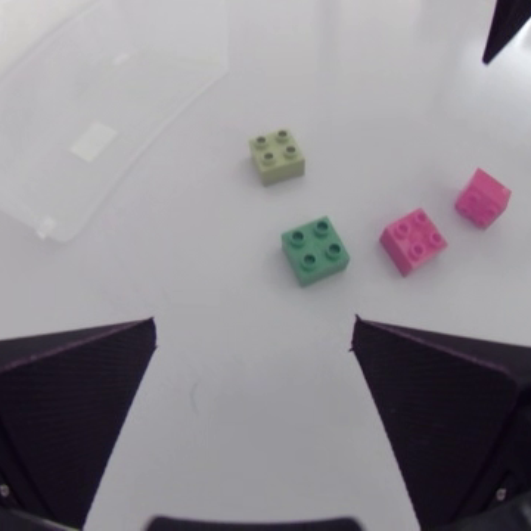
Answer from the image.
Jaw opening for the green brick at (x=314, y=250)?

I'd say 3.2 cm.

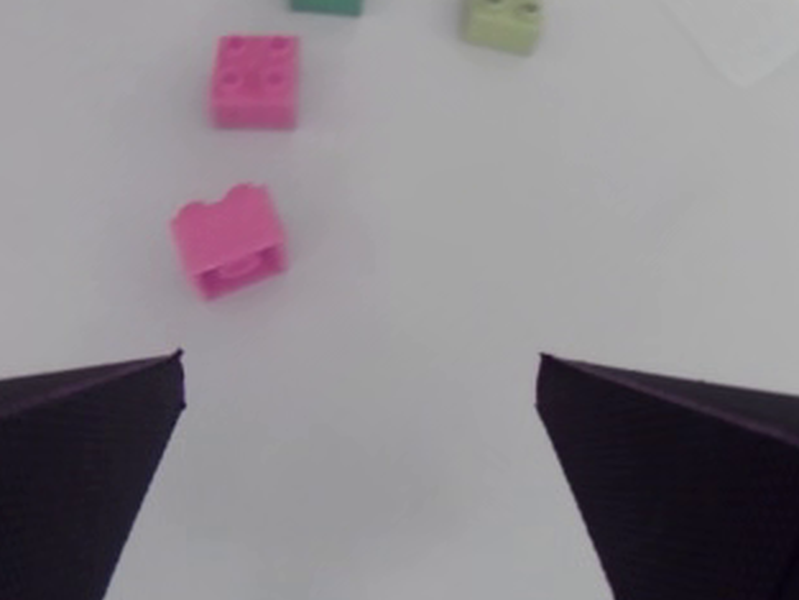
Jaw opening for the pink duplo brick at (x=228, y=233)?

I'd say 3.3 cm.

